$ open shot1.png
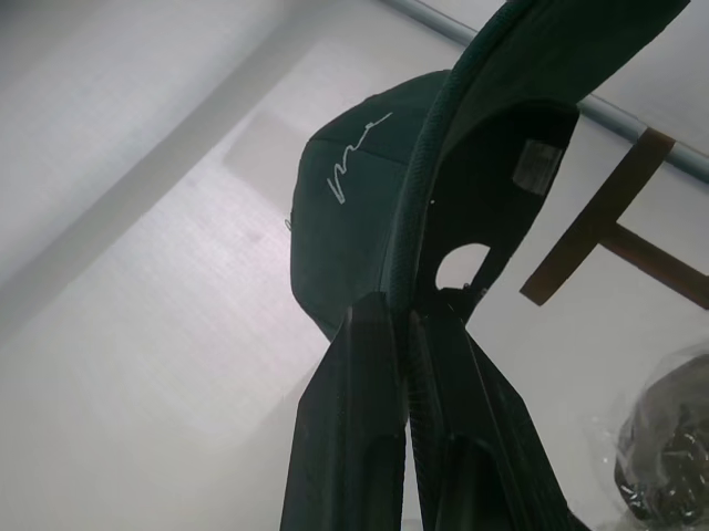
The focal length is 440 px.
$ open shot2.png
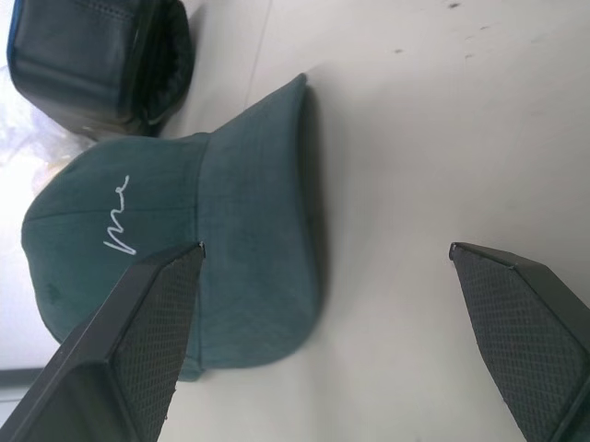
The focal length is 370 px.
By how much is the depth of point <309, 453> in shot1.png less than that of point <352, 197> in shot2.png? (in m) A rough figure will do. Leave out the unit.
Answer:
0.09
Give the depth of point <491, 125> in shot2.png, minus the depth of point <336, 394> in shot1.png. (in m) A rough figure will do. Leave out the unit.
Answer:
0.03
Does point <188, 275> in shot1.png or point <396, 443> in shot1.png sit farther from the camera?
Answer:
point <188, 275> in shot1.png
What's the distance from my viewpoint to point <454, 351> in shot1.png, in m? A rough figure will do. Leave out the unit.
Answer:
0.07
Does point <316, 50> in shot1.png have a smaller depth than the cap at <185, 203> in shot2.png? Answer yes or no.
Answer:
no
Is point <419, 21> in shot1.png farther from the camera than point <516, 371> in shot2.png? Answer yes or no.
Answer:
yes
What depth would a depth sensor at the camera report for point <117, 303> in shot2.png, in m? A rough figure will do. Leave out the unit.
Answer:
0.06
